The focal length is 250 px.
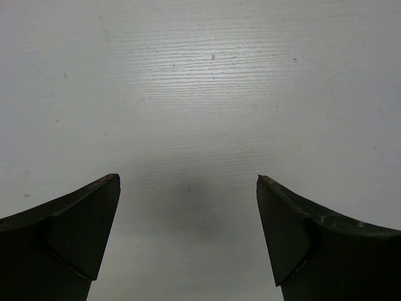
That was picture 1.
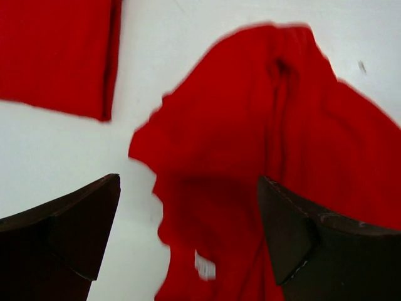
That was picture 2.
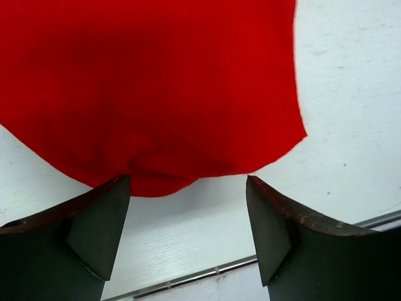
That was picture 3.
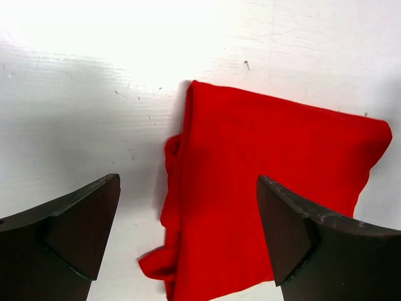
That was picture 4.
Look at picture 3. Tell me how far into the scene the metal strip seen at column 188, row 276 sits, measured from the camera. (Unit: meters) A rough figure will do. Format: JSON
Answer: {"value_m": 0.26}
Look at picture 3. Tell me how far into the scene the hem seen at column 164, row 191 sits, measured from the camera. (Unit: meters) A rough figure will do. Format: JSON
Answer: {"value_m": 0.19}
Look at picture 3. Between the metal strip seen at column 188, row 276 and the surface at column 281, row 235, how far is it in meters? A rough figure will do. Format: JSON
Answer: {"value_m": 0.20}
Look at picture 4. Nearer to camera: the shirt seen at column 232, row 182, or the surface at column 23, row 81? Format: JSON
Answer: {"value": "surface at column 23, row 81"}
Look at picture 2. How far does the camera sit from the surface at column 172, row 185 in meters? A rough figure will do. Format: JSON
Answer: {"value_m": 0.25}
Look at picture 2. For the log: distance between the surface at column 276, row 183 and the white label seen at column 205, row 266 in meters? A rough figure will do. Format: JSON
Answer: {"value_m": 0.18}
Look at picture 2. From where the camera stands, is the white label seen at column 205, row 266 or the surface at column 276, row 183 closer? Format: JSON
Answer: {"value": "surface at column 276, row 183"}
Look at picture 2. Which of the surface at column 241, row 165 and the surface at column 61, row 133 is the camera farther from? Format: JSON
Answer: {"value": "surface at column 61, row 133"}
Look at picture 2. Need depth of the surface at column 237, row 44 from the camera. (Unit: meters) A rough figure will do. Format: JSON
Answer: {"value_m": 0.22}
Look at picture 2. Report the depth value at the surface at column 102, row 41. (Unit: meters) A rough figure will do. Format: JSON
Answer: {"value_m": 0.24}
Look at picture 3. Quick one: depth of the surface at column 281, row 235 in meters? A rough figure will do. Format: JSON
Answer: {"value_m": 0.09}
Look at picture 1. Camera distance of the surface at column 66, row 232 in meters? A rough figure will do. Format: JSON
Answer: {"value_m": 0.09}
